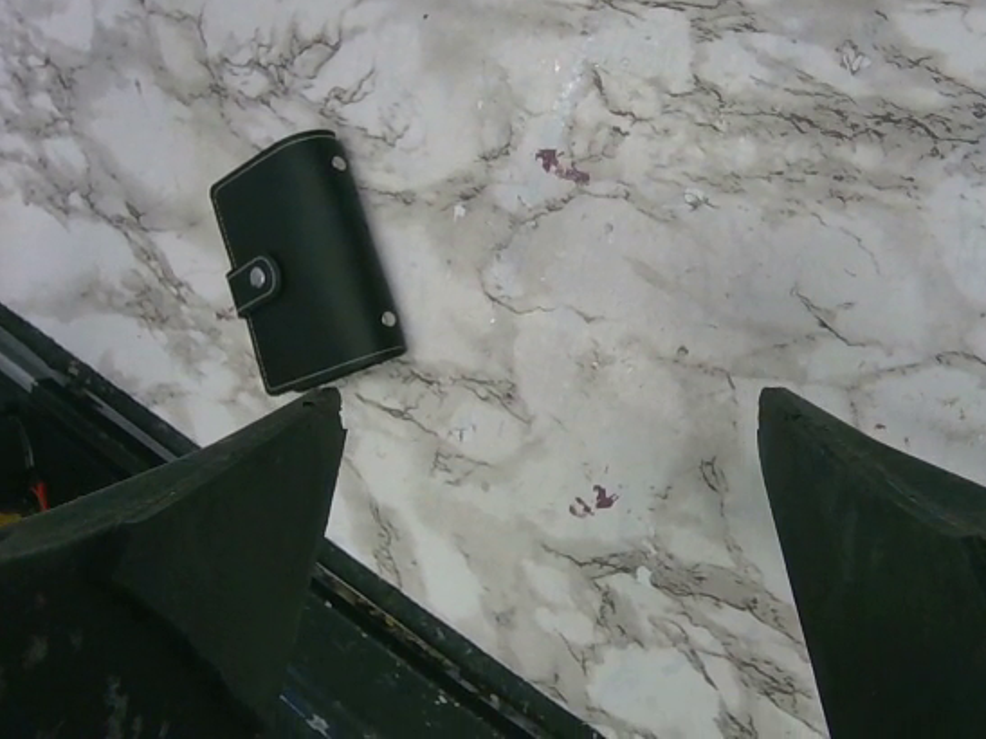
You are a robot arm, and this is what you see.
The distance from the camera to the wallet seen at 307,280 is 31 cm.
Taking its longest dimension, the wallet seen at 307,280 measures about 10 cm.
